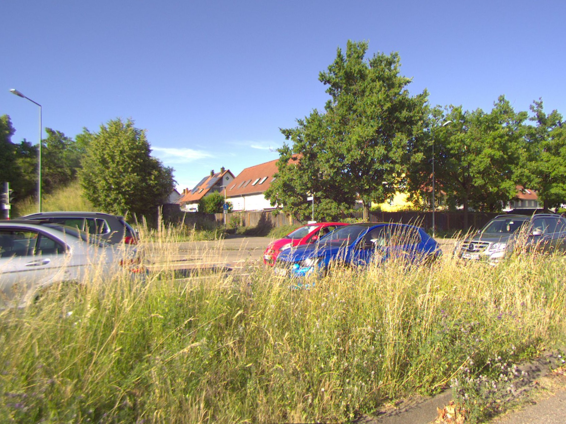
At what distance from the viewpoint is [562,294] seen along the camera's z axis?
4667mm

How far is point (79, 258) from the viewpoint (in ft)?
16.0

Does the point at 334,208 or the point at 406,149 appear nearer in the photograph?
the point at 406,149

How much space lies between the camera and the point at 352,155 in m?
21.5

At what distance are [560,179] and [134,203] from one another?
43584mm

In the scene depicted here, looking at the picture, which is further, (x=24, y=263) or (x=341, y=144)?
(x=341, y=144)

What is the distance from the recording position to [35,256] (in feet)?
15.5

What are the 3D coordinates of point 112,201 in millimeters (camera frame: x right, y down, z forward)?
(-10892, -643, 23258)

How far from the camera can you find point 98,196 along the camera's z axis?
72.6ft

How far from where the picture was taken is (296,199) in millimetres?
26906

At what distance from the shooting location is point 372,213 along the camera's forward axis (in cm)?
2769

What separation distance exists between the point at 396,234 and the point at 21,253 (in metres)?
4.82

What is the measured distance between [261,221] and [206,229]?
770cm

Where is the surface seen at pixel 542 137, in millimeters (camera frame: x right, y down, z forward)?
(27547, -7586, 35101)

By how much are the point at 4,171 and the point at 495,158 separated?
40489mm

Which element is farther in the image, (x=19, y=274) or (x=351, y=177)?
(x=351, y=177)

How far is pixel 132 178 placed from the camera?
73.0 ft

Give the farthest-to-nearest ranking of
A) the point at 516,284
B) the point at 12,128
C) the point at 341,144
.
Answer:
1. the point at 12,128
2. the point at 341,144
3. the point at 516,284

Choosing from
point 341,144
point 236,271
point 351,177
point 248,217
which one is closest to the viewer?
point 236,271

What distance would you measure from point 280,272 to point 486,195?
32938 mm

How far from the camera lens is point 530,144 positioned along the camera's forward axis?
29.1 m

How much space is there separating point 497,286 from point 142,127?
2348 cm

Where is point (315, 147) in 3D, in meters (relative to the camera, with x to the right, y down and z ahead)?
(2.22, -4.18, 23.43)
